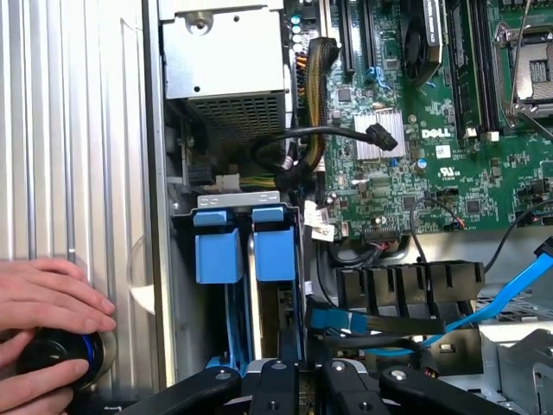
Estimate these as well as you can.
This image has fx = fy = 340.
how far away is the disk at (276, 255) from the camera in this shot
A rough figure will do.
The z-distance from the camera to the disk at (276, 255) is 0.18 m.

Figure out whether the spot at (109, 109) or the spot at (323, 201) is nearer the camera.
Measured from the camera, the closer of the spot at (323, 201) and the spot at (109, 109) is the spot at (323, 201).

Who is nearer to the camera, the spot at (250, 238) or the spot at (20, 290)?
Comparing the spot at (250, 238) and the spot at (20, 290), the smaller distance from the camera belongs to the spot at (250, 238).

Tell me how far into the scene the spot at (225, 347) sits, measured from the camera. A rough figure will do.
From the lens, the spot at (225, 347) is about 0.24 m away.

